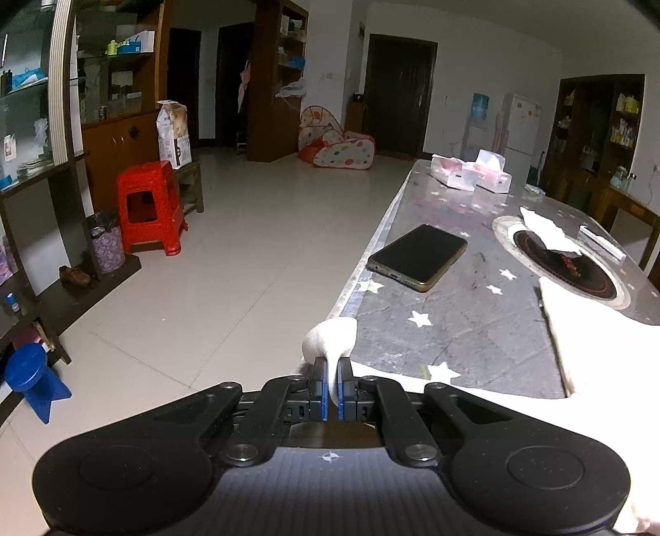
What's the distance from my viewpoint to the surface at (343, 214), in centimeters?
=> Roughly 222.5 centimeters.
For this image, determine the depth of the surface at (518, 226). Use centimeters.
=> It's roughly 53.6 centimeters from the lens.
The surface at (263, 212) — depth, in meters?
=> Looks like 2.145 meters.
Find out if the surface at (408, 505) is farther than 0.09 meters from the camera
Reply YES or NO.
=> NO
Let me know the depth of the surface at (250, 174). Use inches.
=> 116.8 inches, roughly.
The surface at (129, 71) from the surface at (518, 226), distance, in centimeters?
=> Best guess: 233.4 centimeters.
